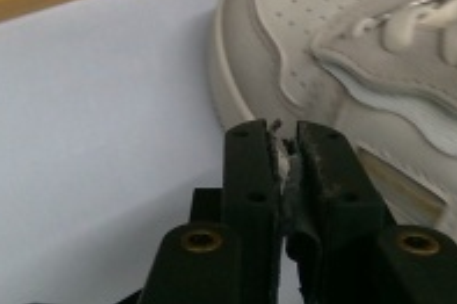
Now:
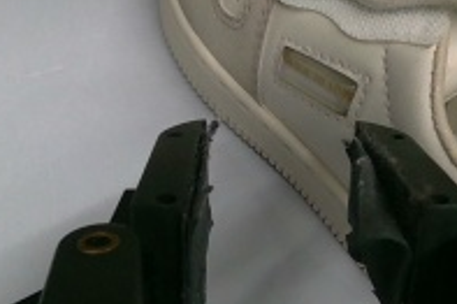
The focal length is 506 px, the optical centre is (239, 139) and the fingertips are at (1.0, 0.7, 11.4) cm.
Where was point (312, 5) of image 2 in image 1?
[391, 106]
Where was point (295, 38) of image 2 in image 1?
[371, 140]
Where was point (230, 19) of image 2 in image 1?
[293, 106]
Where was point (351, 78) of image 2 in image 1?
[439, 196]
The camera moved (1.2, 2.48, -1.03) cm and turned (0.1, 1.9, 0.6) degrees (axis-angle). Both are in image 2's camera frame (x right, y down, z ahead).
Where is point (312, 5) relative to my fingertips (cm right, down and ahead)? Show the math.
Match in image 1: (391, 106)
Lens distortion: small
Corrected for the turn = (391, 106) rotated by (-0.1, -1.9, -0.6) degrees = (373, 106)
Parallax in y = 106 − 5 = 101 px
Pixels from centre = 106 − 139 = -33 px
Depth = (focal length × move down − pixels from centre × move ahead) ÷ parallax = (506 × 2.48 − (-33) × (-1.03)) ÷ 101 = (1254.88 − 33.99) ÷ 101 = 1220.89 ÷ 101 = 12.1 cm
Right of the camera = (x − centre x) × depth ÷ focal length = (312 − 239) × 12.1 ÷ 506 = 1.7 cm
Down from the camera = (y − centre y) × depth ÷ focal length = (5 − 139) × 12.1 ÷ 506 = -3.2 cm
Offset = (right, down, depth) − fingertips = (1.7, -3.2, 12.1) − (1.0, 0.7, 11.4) = (0.7, -3.9, 0.7) cm
Between the fingers? no
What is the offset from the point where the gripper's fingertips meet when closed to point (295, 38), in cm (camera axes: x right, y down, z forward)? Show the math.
Match in image 1: (371, 140)
Lens distortion: small
Corrected for the turn = (371, 140) rotated by (-0.1, -1.9, -0.6) degrees = (353, 140)
Parallax in y = 140 − 38 = 102 px
Pixels from centre = 140 − 139 = 1 px
Depth = (focal length × move down − pixels from centre × move ahead) ÷ parallax = (506 × 2.48 − 1 × (-1.03)) ÷ 102 = (1254.88 − (-1.03)) ÷ 102 = 1255.91 ÷ 102 = 12.3 cm
Right of the camera = (x − centre x) × depth ÷ focal length = (295 − 239) × 12.3 ÷ 506 = 1.4 cm
Down from the camera = (y − centre y) × depth ÷ focal length = (38 − 139) × 12.3 ÷ 506 = -2.5 cm
Offset = (right, down, depth) − fingertips = (1.4, -2.5, 12.3) − (1.0, 0.7, 11.4) = (0.4, -3.2, 0.9) cm
Between the fingers? no
